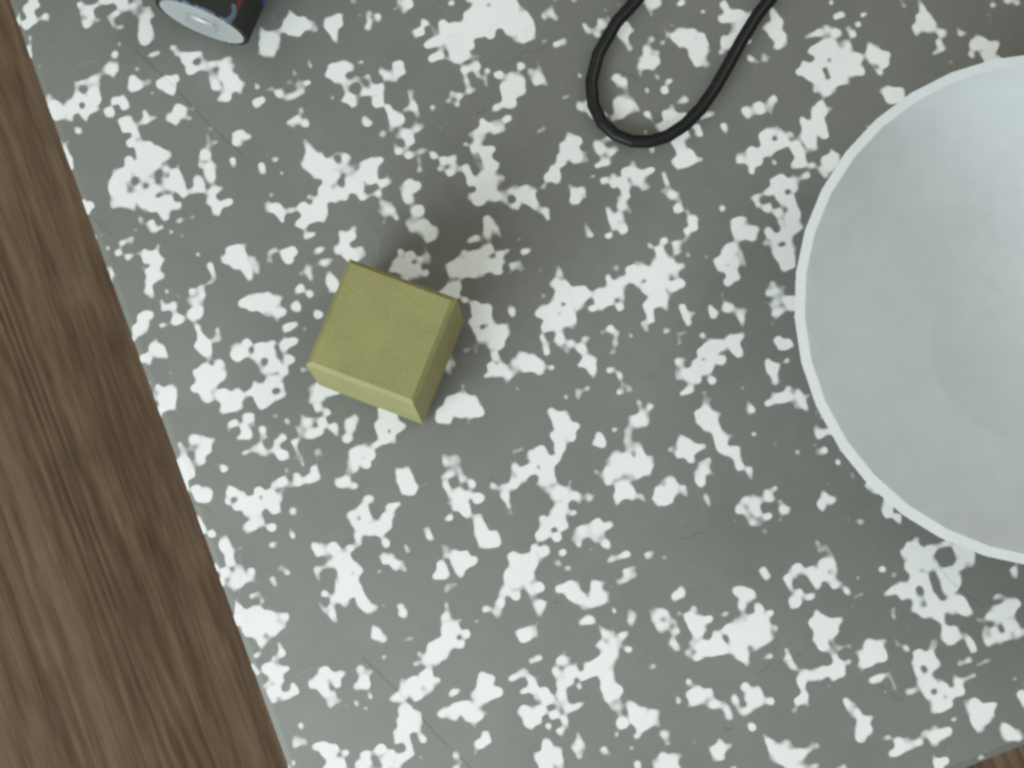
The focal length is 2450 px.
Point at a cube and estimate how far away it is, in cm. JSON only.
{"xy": [386, 341], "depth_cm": 75.6}
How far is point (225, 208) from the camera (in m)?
0.804
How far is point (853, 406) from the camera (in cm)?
75.7
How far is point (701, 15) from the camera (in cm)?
80.9
